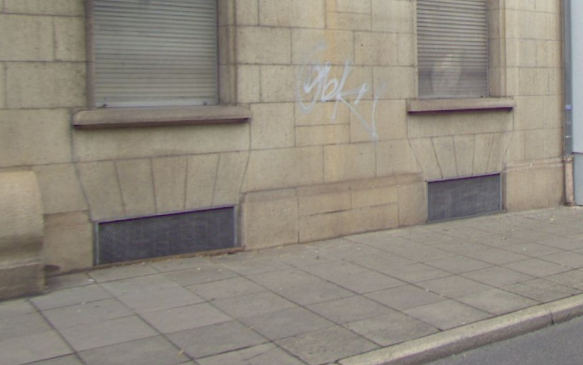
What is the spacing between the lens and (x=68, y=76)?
21.0 feet

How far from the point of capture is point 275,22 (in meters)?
7.30

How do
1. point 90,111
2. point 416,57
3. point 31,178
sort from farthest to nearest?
point 416,57
point 90,111
point 31,178

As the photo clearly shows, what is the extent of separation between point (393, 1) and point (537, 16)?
2465 millimetres

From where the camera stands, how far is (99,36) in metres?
6.80

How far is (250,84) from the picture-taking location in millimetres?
7235

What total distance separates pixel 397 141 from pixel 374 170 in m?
0.45

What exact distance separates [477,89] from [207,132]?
382 cm

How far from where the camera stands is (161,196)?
6917 mm

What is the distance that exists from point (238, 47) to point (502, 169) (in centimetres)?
391

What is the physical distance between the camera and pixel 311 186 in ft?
25.0

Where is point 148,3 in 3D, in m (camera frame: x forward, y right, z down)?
(6.96, -1.32, -1.62)

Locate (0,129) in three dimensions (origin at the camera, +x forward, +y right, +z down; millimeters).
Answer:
(6230, -2252, -434)

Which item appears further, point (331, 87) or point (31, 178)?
point (331, 87)

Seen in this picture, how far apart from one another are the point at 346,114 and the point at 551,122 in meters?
3.41

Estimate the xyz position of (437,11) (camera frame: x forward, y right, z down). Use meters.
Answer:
(8.59, 1.79, -2.04)

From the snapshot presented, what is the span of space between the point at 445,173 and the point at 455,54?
1.50m

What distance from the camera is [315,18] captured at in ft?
24.7

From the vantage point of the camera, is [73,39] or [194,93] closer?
[73,39]

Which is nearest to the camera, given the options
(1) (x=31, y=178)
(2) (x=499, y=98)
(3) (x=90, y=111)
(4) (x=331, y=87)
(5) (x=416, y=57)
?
(1) (x=31, y=178)

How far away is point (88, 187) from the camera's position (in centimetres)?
658

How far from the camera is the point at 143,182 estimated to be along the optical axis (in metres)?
6.79
